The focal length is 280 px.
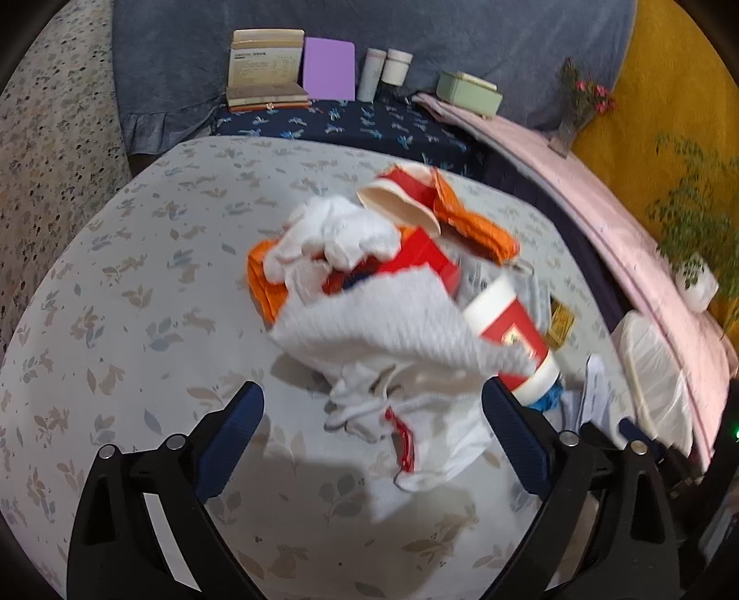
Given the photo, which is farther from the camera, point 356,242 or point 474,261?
point 474,261

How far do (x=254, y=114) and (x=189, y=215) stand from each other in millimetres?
443

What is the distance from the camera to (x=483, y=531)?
0.124 m

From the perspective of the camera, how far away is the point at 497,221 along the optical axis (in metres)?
0.348

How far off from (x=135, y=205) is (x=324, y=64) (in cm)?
70.8

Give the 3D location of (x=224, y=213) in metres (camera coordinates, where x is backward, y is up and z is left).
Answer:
(-0.249, 0.086, 0.146)

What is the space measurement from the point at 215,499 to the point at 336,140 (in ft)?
1.911

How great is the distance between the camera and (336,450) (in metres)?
0.147

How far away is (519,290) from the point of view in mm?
243

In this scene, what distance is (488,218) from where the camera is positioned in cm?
34.8

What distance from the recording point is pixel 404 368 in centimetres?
13.3

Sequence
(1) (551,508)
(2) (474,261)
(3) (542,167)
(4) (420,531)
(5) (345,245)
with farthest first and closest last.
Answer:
(3) (542,167) → (2) (474,261) → (5) (345,245) → (4) (420,531) → (1) (551,508)

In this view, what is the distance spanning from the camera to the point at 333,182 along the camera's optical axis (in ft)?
1.052

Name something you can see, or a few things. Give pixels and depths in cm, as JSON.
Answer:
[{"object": "red-and-white paper cup", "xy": [512, 338], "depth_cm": 17.2}, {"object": "crumpled white woven cloth", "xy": [389, 319], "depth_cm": 12.0}]

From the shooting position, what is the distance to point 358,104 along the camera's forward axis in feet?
2.294

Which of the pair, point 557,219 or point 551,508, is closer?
point 551,508

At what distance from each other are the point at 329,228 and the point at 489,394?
150 millimetres

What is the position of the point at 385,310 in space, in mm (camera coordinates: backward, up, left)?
(-122, -5, -7)
